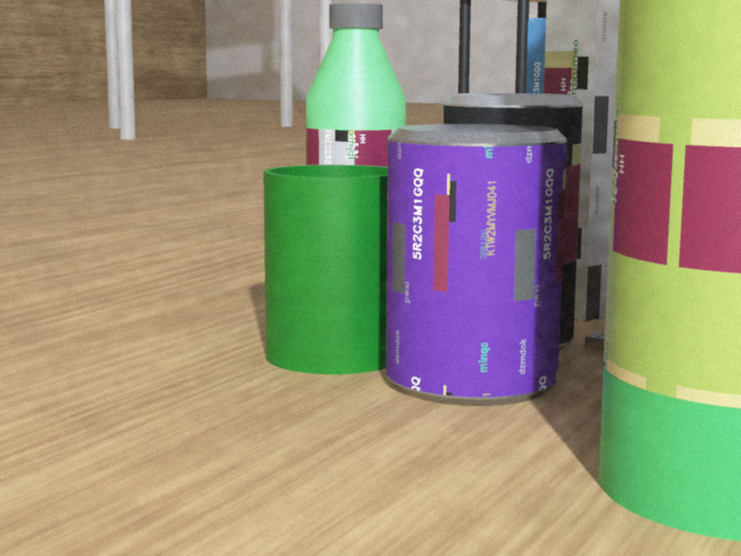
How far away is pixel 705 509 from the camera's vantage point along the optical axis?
1.081 feet

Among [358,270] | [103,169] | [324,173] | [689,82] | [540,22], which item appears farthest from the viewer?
[103,169]

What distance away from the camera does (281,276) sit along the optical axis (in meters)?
0.50

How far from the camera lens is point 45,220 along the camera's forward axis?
3.259 feet

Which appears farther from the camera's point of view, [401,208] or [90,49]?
[90,49]

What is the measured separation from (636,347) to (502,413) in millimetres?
116

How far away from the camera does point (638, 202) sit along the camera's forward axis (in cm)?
33.4

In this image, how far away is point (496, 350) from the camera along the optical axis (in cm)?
44.8

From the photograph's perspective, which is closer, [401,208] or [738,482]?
[738,482]

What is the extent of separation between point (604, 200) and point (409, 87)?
12.245 ft

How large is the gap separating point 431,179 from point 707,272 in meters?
0.15

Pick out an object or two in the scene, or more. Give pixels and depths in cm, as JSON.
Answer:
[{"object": "mug", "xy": [325, 268], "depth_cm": 49.3}]

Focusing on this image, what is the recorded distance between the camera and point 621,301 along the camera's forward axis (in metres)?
0.35

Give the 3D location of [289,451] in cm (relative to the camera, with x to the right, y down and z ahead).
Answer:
(-2.9, 6.2, 40.1)

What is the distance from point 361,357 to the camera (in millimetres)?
503

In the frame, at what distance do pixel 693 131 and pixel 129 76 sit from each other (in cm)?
185.8

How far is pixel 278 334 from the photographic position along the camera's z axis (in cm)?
50.9

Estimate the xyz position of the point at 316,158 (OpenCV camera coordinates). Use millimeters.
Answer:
(-30, -67, 629)
